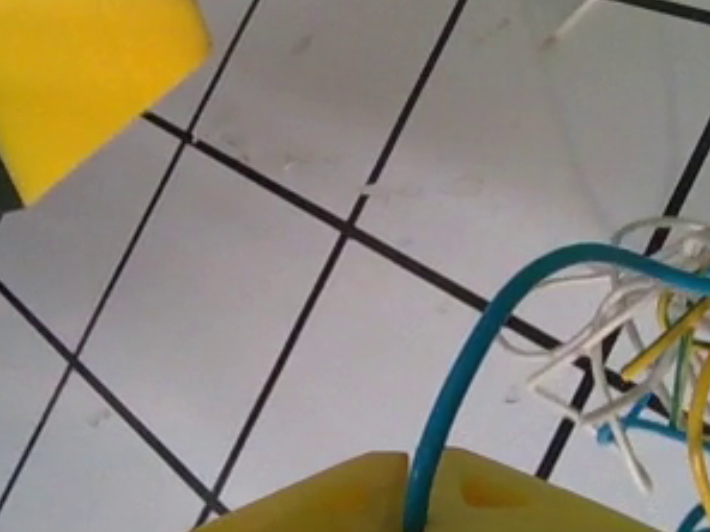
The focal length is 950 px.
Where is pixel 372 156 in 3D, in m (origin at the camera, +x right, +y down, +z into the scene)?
(0.006, -0.037, 0.317)

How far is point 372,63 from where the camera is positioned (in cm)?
32.7

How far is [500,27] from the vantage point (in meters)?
0.296

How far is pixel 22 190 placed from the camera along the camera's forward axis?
0.212 m

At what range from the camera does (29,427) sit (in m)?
0.396

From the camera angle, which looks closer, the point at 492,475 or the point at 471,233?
the point at 492,475

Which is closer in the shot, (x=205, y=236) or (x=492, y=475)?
(x=492, y=475)

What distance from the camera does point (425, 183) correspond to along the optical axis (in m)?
0.300

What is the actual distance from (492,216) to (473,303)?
26mm

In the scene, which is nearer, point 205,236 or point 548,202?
point 548,202

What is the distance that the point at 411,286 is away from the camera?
0.295 metres

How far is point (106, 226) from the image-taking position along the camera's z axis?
39.8 centimetres

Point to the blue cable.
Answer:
(586,255)

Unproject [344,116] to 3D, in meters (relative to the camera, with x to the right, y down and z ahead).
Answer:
(-0.004, -0.053, 0.329)

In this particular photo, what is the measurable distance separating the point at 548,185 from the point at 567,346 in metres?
0.049

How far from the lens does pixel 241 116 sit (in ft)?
1.190

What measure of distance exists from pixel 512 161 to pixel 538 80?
26 millimetres

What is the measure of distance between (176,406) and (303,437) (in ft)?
0.201
